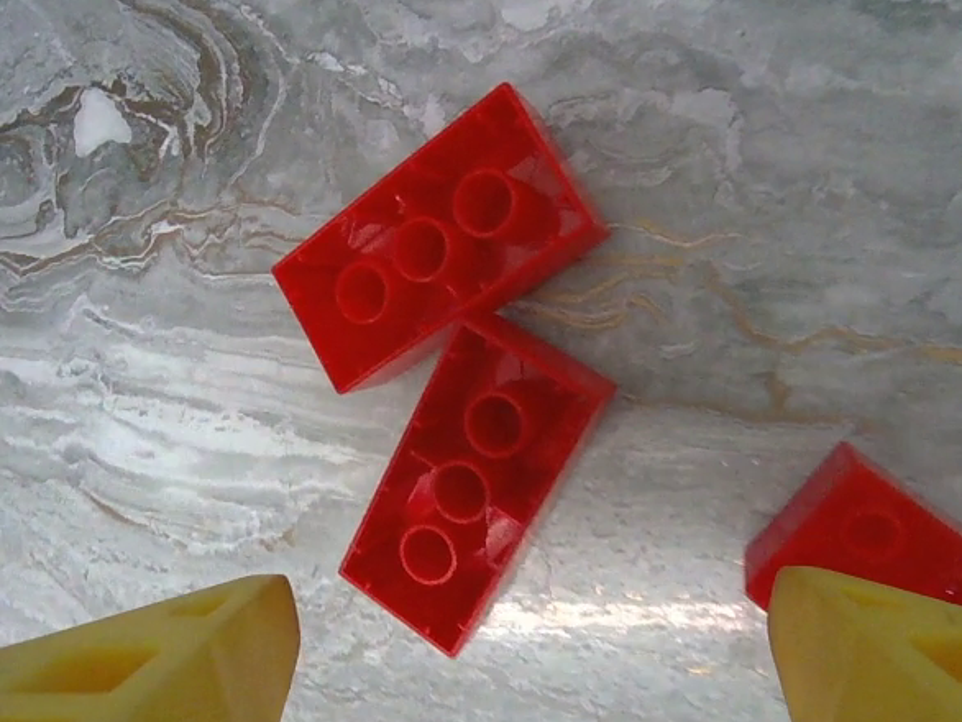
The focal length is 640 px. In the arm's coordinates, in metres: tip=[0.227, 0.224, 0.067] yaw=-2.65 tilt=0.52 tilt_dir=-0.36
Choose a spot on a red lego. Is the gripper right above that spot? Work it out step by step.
Red lego: pixel (509, 406)
Going straight down, the gripper lands at: (616, 508)
Gap right in the image ≈ -0.017 m
Gap up in the image ≈ 0.025 m
Image right, in the arm's axes = (cos(yaw), sin(yaw)) = (cos(-2.65), sin(-2.65)) = (-0.882, -0.472)
Image up, in the arm's axes = (-sin(yaw), cos(yaw)) = (0.472, -0.882)
Move = gap right * image right + gap up * image up = -0.017 * (-0.882, -0.472) + 0.025 * (0.472, -0.882) = (0.027, -0.014) m
Goal = tip + move = (0.227, 0.224) + (0.027, -0.014) = (0.254, 0.210) m
Distance to move = sqrt(0.027^2 + (-0.014)^2) = 0.030 m
Lined up (within 0.02 m)? 0.030 >= 0.02, so no
